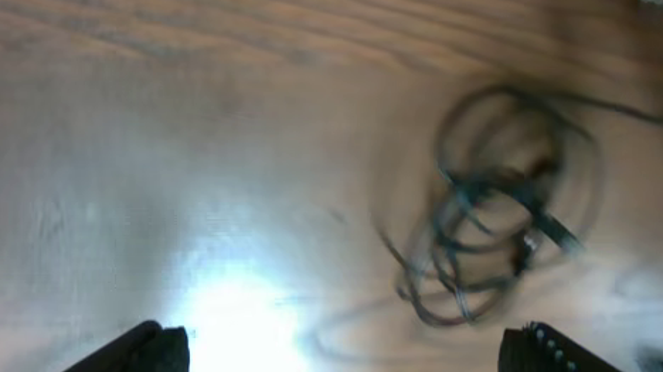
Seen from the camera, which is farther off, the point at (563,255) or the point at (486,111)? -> The point at (563,255) is further away.
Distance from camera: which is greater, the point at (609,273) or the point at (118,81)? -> The point at (609,273) is farther.
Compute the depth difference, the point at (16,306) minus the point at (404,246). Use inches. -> Looks like -3 inches.
